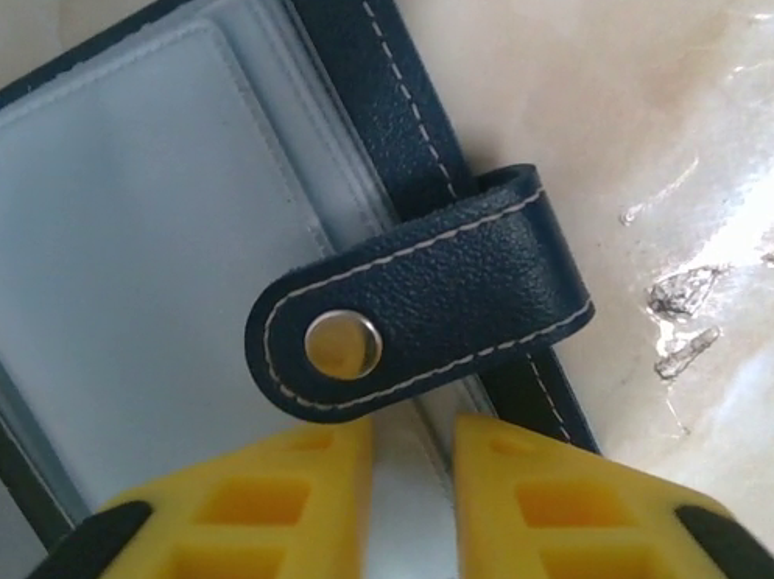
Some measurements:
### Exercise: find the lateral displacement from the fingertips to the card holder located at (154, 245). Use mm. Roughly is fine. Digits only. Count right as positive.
-40

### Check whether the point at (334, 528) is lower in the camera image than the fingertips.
yes

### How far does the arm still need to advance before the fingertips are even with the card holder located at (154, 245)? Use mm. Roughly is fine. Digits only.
13

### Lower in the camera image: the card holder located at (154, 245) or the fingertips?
the fingertips

